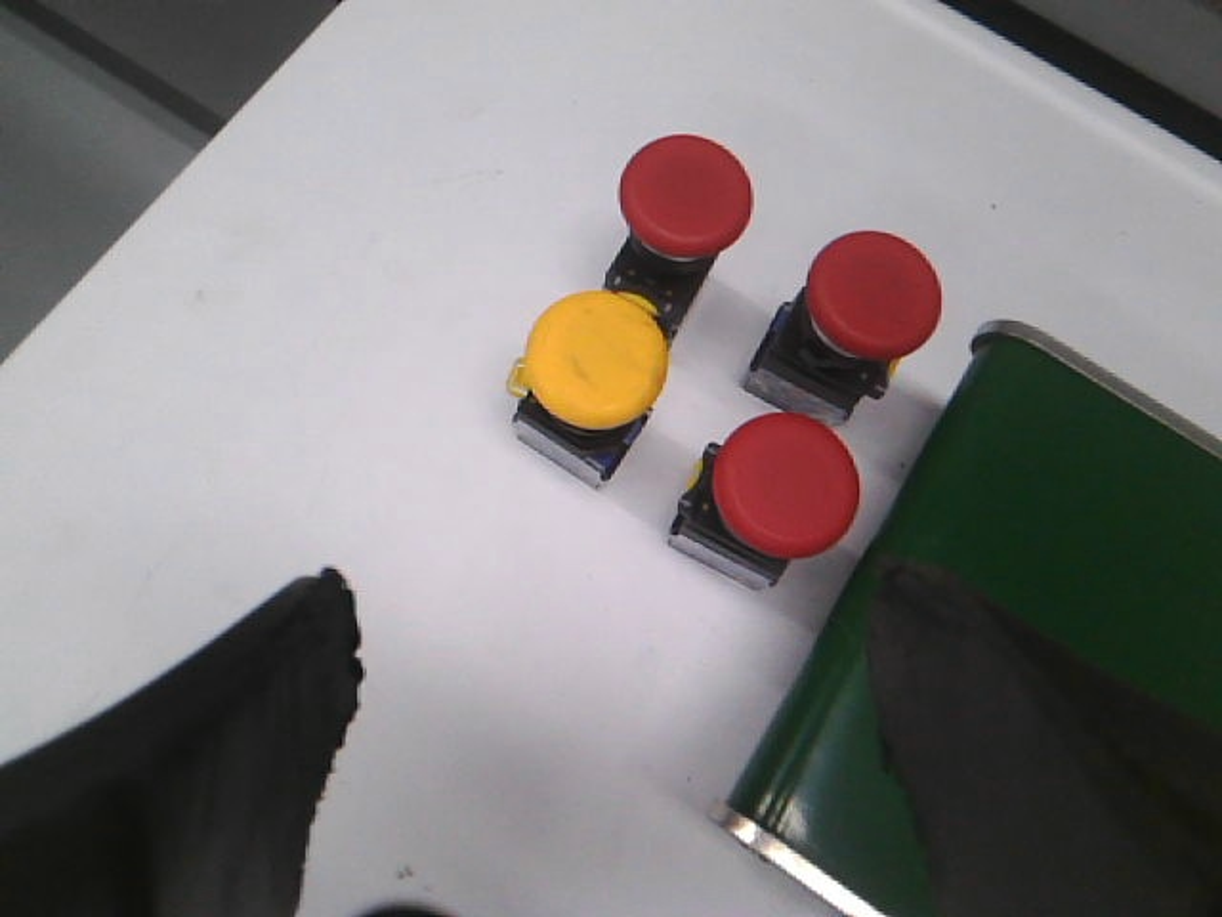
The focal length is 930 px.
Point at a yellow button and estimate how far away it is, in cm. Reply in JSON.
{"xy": [596, 358], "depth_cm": 24.8}
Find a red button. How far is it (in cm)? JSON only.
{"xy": [787, 488], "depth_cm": 24.3}
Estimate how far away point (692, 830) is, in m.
0.285
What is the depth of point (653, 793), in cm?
28.7
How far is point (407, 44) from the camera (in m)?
0.357
